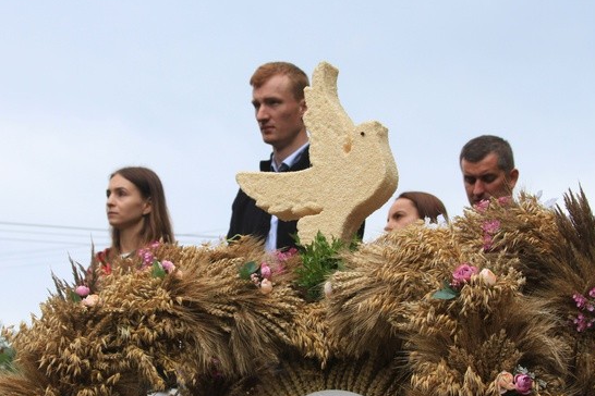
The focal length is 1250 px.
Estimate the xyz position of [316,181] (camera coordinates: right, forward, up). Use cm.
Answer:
(6, 395, 5)

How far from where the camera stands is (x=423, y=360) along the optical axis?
3049 millimetres

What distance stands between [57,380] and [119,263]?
43 centimetres

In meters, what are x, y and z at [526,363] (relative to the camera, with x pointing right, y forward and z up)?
(0.55, 3.01, -0.40)

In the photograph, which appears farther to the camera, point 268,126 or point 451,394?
point 268,126

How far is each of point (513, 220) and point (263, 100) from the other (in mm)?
1734

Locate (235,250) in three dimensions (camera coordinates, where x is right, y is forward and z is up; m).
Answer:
(-0.19, 3.76, -0.16)

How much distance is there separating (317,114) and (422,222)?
0.66 m

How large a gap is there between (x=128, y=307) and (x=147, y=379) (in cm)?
21

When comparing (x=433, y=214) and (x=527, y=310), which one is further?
(x=433, y=214)

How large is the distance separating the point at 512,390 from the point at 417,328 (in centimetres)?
29

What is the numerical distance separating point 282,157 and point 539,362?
2.04 meters

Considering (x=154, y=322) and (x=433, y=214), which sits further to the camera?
(x=433, y=214)

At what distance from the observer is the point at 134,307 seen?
3488 millimetres

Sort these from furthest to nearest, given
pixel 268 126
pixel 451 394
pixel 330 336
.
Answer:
1. pixel 268 126
2. pixel 330 336
3. pixel 451 394

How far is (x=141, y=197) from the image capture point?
5066 mm

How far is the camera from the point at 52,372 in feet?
11.2

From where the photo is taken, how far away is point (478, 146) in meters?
4.72

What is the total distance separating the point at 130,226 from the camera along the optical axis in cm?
504

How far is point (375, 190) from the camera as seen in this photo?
3.75 metres

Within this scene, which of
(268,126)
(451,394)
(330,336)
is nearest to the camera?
(451,394)

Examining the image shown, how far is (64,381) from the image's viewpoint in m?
3.41

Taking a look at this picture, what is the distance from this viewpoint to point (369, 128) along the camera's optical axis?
12.4ft
